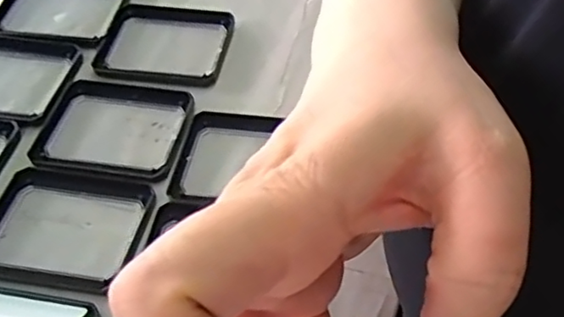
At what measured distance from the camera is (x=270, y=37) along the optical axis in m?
0.438

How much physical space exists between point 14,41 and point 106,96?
0.083 m

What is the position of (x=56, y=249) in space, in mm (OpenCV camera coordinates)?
(-116, 50, 335)

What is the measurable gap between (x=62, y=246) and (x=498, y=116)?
0.868 ft

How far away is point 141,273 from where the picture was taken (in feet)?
0.373

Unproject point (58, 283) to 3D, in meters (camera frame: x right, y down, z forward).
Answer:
(-0.111, 0.065, 0.320)

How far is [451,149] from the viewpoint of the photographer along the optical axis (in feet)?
0.437

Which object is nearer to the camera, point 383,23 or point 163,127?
point 383,23

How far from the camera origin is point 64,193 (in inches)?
14.05

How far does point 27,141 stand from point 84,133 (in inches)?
1.25

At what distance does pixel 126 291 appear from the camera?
114mm

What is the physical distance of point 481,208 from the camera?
0.126 meters

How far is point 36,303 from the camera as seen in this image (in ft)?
1.023

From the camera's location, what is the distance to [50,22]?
18.10 inches

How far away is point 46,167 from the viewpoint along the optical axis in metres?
0.369

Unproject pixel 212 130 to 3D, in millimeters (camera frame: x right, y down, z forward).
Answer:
(-39, -15, 377)

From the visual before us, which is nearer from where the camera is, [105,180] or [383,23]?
[383,23]

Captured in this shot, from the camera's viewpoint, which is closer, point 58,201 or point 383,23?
point 383,23

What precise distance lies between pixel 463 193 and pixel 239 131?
25.9 cm

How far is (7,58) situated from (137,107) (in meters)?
0.096

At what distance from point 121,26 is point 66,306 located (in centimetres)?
21.2
